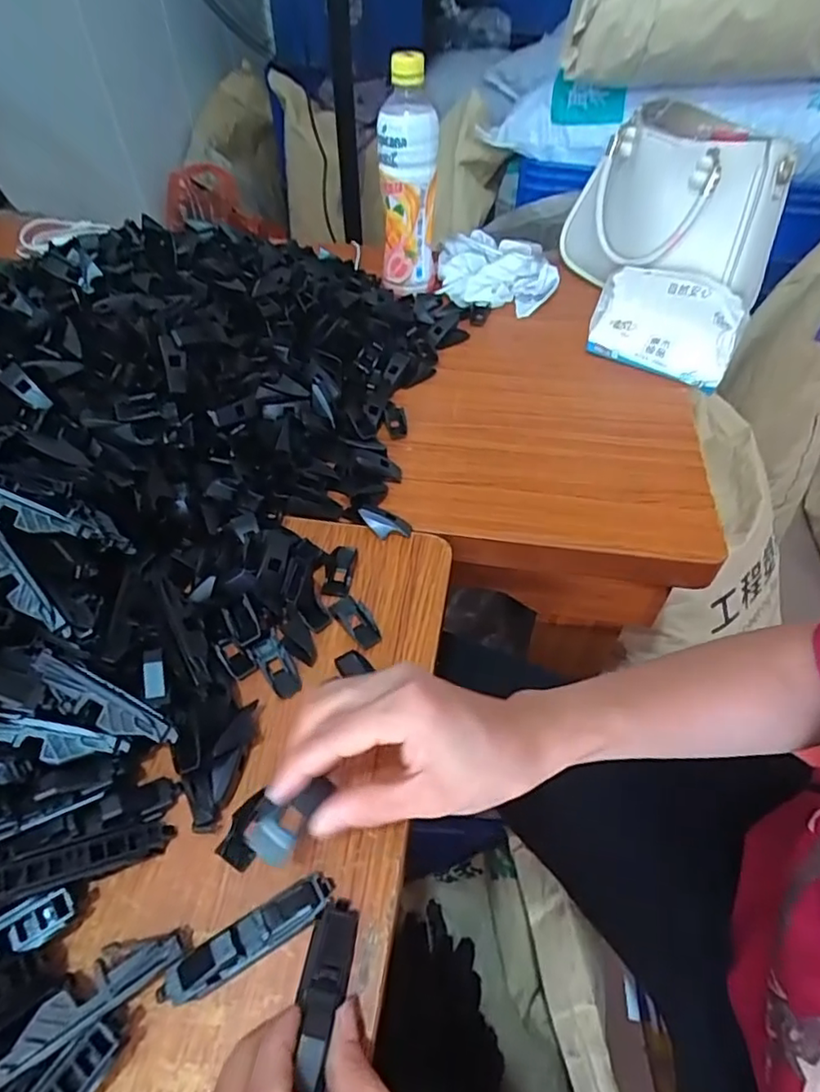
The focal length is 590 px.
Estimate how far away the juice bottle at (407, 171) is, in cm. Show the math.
Edge pixels: (406, 51), (406, 294)
Physical size ≈ 26.3 cm
Size in the image = 294 − 51 = 243 px
Depth = focal length × physical size / size in the image = 590 × 26.3 / 243 = 63.9 cm
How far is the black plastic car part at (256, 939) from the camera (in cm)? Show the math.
Edge pixels: (157, 1000), (333, 884)
Physical size ≈ 9.8 cm
Size in the image = √((333 − 157)² + (1000 − 884)²) = 211 px
Depth = focal length × physical size / size in the image = 590 × 9.8 / 211 = 27.4 cm
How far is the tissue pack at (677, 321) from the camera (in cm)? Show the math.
Edge pixels: (598, 299), (736, 344)
Physical size ≈ 14.4 cm
Size in the image = √((736 − 598)² + (344 − 299)²) = 145 px
Depth = focal length × physical size / size in the image = 590 × 14.4 / 145 = 58.6 cm
